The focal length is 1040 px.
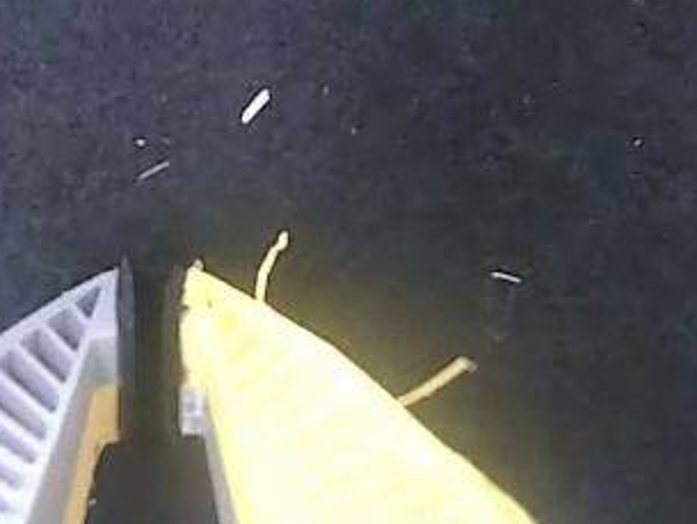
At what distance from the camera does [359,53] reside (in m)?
0.14

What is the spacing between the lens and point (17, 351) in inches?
4.36

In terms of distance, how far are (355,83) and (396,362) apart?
3.9cm

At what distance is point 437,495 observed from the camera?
95mm

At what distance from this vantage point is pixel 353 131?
0.14 meters

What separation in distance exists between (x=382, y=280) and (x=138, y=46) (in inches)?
1.83

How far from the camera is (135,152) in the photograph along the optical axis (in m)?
0.14

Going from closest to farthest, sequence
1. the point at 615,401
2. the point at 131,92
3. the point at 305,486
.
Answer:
the point at 305,486 < the point at 131,92 < the point at 615,401

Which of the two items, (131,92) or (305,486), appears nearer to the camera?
(305,486)

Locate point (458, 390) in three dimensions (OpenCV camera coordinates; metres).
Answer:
(0.015, 0.018, 0.152)

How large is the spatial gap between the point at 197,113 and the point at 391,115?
0.088ft

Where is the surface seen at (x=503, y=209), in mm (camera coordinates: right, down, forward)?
(22, -7, 148)

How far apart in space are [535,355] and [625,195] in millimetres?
26

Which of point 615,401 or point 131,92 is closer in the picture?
point 131,92

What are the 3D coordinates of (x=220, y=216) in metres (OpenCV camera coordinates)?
(-0.017, -0.006, 0.141)

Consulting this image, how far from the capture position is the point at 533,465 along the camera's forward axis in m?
0.16

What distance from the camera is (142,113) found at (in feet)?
0.45

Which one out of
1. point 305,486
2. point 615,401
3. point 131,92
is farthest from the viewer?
point 615,401

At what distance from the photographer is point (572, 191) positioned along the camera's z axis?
0.15 m

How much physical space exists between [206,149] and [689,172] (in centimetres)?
6.9

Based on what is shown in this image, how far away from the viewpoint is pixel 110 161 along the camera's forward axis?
137 millimetres

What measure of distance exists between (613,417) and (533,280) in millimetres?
24
